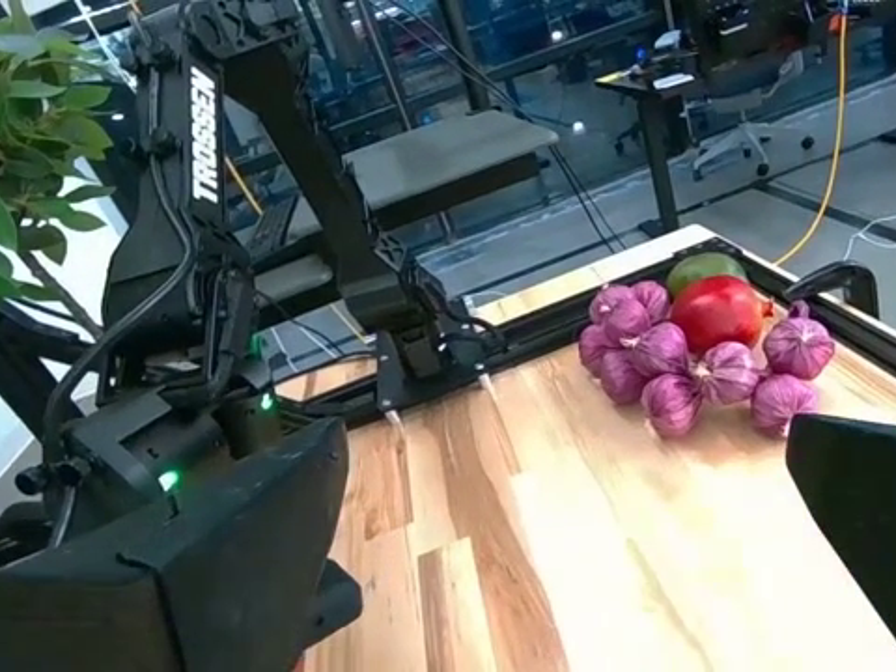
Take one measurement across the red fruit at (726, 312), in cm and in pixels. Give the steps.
True size ~ 8.3 cm
Edges: (671, 320), (765, 307)
Apparent size = sqrt((765 - 671)**2 + (320 - 307)**2) = 95 px
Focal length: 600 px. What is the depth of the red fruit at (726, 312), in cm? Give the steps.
Distance = focal length * true size / apparent size = 600 * 8.3 / 95 = 52.4 cm
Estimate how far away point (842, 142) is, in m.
3.374
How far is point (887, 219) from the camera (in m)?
2.508
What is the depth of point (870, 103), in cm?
373.5
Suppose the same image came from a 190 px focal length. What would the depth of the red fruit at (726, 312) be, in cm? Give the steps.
Distance = focal length * true size / apparent size = 190 * 8.3 / 95 = 16.6 cm
